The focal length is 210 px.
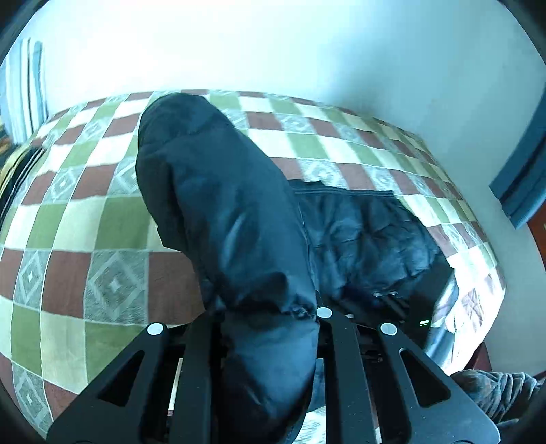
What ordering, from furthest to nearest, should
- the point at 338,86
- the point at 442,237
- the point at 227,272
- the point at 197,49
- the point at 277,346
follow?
the point at 338,86 > the point at 197,49 > the point at 442,237 > the point at 227,272 > the point at 277,346

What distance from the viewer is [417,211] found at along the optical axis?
0.47 metres

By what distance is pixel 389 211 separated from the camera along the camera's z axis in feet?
1.10

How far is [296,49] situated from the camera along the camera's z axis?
56.4 centimetres

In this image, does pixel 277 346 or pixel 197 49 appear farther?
pixel 197 49

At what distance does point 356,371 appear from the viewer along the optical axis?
48mm

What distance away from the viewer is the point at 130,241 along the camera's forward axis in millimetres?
257

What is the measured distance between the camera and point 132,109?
0.46 m

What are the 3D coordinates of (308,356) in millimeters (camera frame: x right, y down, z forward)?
(12, 48, 63)

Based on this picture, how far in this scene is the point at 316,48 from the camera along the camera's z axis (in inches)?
22.39

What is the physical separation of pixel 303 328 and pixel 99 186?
1.379 feet

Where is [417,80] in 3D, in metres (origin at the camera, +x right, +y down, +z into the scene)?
(0.708, -0.690, 0.678)

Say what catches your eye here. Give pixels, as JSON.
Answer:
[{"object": "blue curtain", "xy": [522, 178]}]

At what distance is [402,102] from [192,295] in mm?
1151

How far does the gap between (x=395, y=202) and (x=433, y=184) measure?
45.4cm

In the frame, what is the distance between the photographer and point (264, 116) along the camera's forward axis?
546 millimetres

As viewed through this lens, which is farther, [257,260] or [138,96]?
[138,96]

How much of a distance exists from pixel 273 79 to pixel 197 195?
75.5 cm
